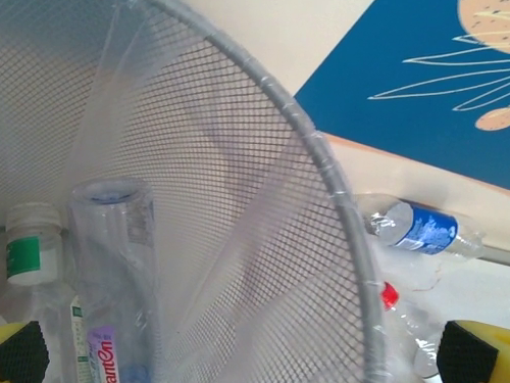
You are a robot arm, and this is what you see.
(1) Which way should the wrist camera pan, left or right, to bring the green label near column 22, row 258 to the middle of the image? Answer in JSON.
Solution: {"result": "left"}
(2) Is the right half of the image free of the white label near column 84, row 372? Answer in JSON.
Solution: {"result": "yes"}
